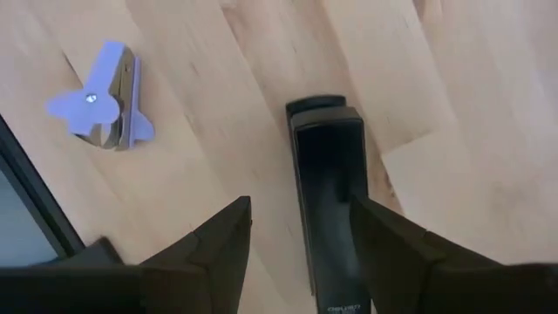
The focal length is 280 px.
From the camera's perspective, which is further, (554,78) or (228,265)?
(554,78)

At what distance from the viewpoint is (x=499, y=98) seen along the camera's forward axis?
0.17 meters

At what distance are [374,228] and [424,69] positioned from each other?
0.400 feet

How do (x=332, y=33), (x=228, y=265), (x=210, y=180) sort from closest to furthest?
(x=228, y=265)
(x=332, y=33)
(x=210, y=180)

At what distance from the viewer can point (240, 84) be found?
0.17 meters

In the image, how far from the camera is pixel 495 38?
0.522 feet

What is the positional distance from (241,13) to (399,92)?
103 millimetres

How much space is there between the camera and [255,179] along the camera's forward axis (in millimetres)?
182

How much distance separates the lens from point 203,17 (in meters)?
0.16

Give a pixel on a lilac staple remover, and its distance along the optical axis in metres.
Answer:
[100, 108], 0.131 metres

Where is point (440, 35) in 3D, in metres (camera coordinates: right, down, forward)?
(0.093, -0.070, 0.159)

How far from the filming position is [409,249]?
67mm

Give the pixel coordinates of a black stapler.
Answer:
(327, 201)

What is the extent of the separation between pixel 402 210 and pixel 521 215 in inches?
3.07

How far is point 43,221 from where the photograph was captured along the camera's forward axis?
192 millimetres

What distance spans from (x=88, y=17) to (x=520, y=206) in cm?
29.0

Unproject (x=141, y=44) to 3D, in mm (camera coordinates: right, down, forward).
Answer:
(-79, -68, 165)

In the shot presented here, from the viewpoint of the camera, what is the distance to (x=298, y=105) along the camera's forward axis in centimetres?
16.3
